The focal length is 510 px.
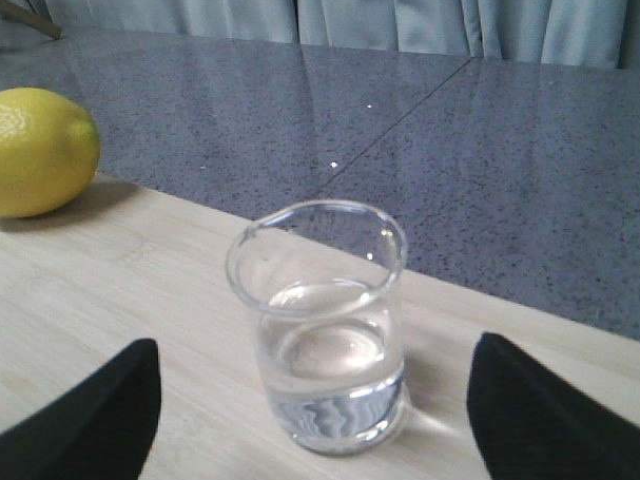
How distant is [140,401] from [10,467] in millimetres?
31

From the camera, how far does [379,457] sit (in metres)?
0.149

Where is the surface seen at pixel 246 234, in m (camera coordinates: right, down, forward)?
(-0.021, -0.002, 0.148)

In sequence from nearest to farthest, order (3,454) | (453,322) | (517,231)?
(3,454), (453,322), (517,231)

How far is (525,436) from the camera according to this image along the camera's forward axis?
0.090 m

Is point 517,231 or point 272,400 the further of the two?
point 517,231

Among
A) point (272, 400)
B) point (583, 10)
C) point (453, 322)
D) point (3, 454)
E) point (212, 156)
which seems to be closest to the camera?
point (3, 454)

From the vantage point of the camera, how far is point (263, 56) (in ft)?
1.855

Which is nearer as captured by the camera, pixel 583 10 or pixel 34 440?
pixel 34 440

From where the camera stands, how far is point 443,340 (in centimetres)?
18.2

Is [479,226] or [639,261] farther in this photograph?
[479,226]

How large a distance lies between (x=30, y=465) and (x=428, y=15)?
505mm

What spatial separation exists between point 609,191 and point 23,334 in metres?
0.290

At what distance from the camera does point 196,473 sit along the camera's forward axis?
0.501ft

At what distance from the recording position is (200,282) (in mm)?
225

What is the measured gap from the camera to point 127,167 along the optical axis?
14.52 inches

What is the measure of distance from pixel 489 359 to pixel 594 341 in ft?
0.300

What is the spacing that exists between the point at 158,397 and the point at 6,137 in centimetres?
19.5

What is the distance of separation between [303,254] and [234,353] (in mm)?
57

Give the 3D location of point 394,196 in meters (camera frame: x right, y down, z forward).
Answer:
(0.043, -0.025, 0.297)

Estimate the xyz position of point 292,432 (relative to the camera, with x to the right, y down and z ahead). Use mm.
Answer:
(-8, 57, 155)

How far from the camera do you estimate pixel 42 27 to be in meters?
0.718

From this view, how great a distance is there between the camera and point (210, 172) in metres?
0.349
